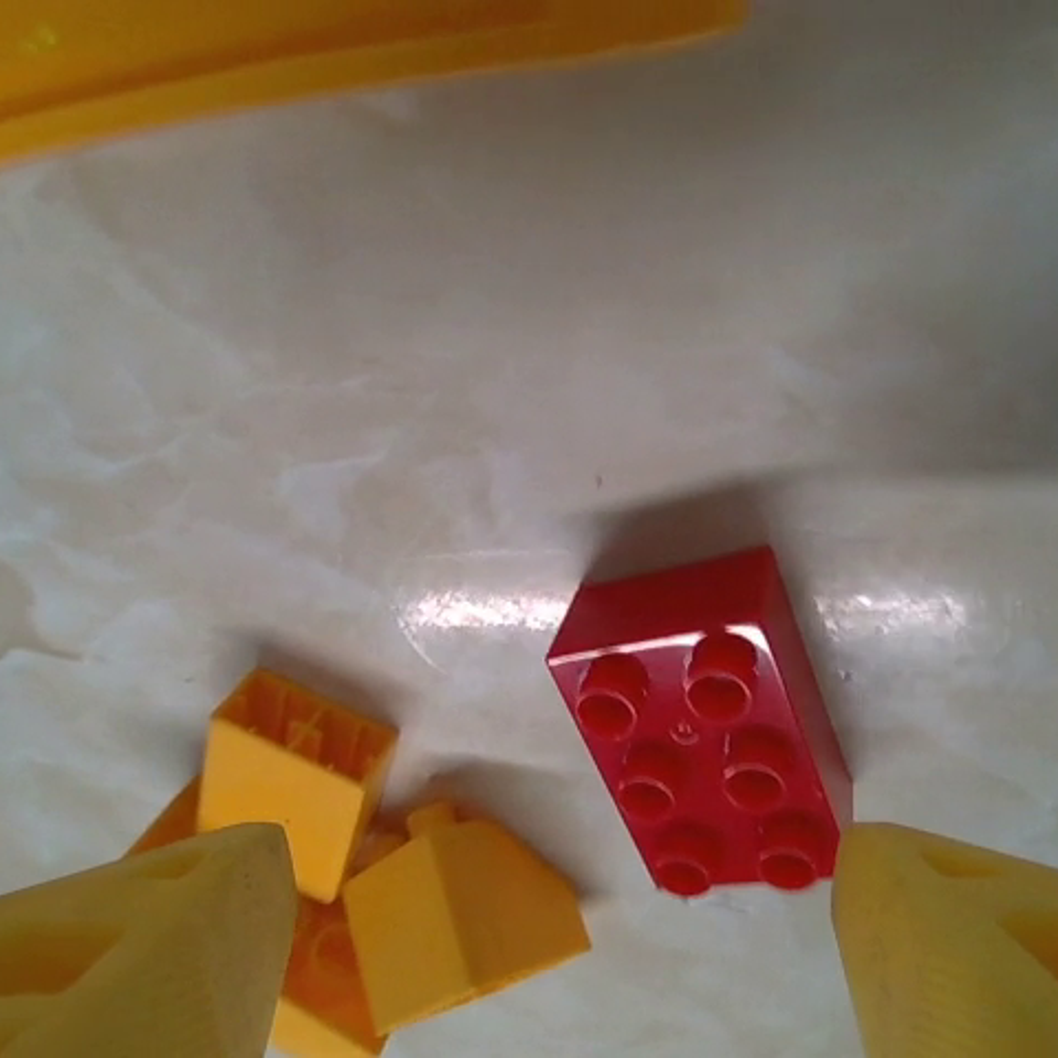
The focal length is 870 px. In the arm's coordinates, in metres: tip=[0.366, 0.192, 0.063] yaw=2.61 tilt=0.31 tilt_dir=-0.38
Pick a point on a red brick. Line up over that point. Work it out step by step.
Red brick: at (699, 717)
Going straight down, the gripper lands at: (628, 697)
Error right in the picture: about 0.010 m
Error up in the picture: about -0.001 m
Picture right, in the arm's axes = (cos(yaw), sin(yaw)) = (cos(2.61), sin(2.61)) = (-0.862, 0.507)
Picture up, in the arm's axes = (-sin(yaw), cos(yaw)) = (-0.507, -0.862)
Move = error right * picture right + error up * picture up = 0.010 * (-0.862, 0.507) + (-0.001) * (-0.507, -0.862) = (-0.008, 0.006) m
Target = tip + move = (0.366, 0.192) + (-0.008, 0.006) = (0.358, 0.198) m
Distance to move = sqrt((-0.008)^2 + 0.006^2) = 0.010 m
Lined up before the move (within 0.02 m)? 0.010 < 0.02, so yes
